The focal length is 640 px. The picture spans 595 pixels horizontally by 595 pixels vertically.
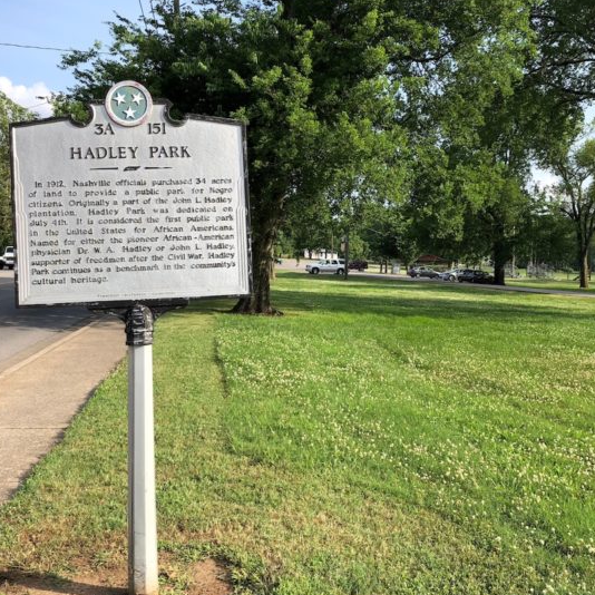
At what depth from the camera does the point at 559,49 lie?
1910 centimetres

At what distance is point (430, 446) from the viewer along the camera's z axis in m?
5.46

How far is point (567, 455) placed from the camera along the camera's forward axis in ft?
17.8

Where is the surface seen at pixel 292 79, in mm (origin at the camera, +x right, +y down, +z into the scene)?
(-107, -4611, 13428)

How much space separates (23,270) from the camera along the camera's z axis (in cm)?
311

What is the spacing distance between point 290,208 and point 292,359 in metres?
9.36

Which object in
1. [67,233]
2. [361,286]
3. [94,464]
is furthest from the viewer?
[361,286]

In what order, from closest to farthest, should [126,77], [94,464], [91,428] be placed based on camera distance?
1. [94,464]
2. [91,428]
3. [126,77]

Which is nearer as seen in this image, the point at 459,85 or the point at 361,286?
the point at 459,85

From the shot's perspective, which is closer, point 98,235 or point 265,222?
point 98,235

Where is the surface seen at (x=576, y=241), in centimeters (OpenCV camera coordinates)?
(2669, -539, 6126)

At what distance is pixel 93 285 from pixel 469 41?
1566 cm

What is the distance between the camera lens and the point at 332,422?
6.08 m

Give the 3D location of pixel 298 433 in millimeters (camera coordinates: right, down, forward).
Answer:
(4, 1220, 5734)

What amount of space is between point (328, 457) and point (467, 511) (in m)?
1.31

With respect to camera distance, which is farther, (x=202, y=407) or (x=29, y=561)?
(x=202, y=407)

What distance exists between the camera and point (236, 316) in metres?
16.1

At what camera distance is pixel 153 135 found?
3.15m

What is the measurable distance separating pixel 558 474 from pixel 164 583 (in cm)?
314

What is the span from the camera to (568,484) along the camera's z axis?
185 inches

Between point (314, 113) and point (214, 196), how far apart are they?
11.2 meters

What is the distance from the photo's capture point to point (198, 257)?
3.24m

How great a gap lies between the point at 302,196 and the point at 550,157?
104 feet
